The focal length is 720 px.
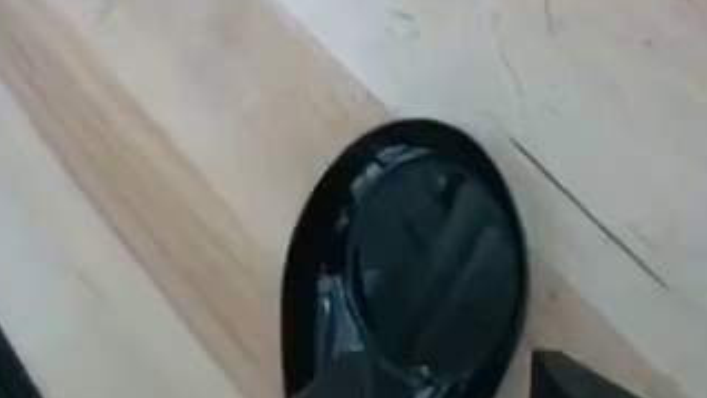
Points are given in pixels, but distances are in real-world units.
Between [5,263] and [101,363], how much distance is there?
0.173 feet

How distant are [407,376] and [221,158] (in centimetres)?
7.2

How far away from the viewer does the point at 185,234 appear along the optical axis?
177mm

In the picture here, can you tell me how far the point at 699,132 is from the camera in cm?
10.7

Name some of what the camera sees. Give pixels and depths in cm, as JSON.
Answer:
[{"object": "teardrop plate", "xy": [414, 283], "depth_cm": 12.6}]

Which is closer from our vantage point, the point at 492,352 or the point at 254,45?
the point at 492,352

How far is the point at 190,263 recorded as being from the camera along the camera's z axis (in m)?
0.176

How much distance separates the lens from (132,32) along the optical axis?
188mm

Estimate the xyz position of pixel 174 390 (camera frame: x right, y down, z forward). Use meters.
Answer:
(-0.045, 0.048, 0.180)

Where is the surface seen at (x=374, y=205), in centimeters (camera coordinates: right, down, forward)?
(0.4, 0.1, 13.2)

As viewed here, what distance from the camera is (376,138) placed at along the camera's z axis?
13.5 cm

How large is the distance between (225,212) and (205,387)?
0.141ft

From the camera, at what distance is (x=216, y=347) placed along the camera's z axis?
0.560 feet

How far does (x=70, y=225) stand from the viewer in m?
0.206

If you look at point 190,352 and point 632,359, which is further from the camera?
point 190,352

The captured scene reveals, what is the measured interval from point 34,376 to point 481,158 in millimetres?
161

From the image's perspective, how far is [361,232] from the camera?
133 millimetres

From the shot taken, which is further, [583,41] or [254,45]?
[254,45]
